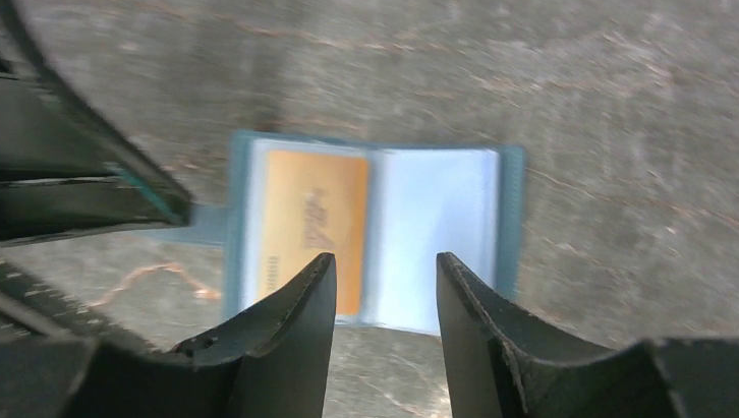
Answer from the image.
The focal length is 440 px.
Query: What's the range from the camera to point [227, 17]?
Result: 27.0 centimeters
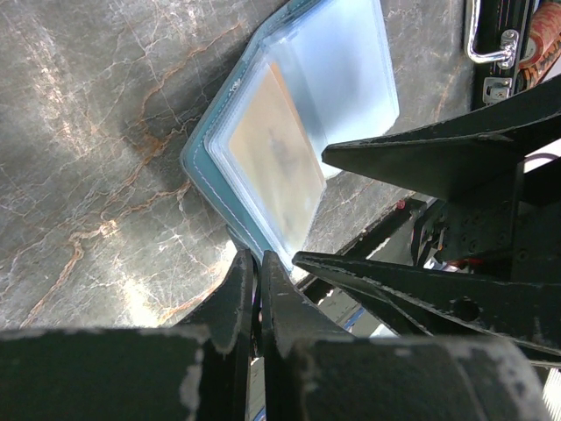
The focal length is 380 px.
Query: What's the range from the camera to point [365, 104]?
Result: 23.7 centimeters
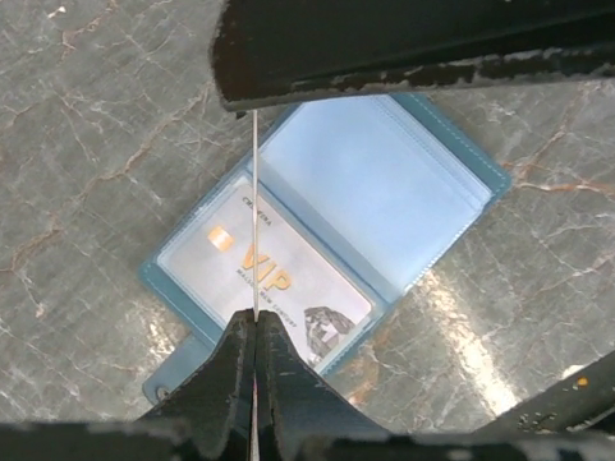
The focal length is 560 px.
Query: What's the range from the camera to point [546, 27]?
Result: 6.6 centimeters
